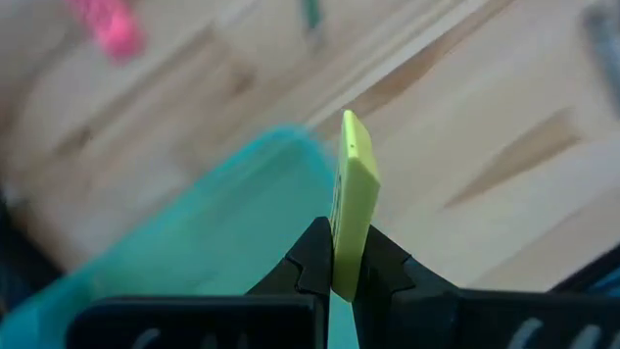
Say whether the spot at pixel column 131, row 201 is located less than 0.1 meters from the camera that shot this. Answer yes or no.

no

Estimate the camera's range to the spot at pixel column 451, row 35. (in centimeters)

That's 20.8 centimeters.

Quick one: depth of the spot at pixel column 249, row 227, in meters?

Close to 0.225 meters.

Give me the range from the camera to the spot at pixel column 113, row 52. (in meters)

Depth: 0.190 meters.

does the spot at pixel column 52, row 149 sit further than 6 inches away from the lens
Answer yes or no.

yes

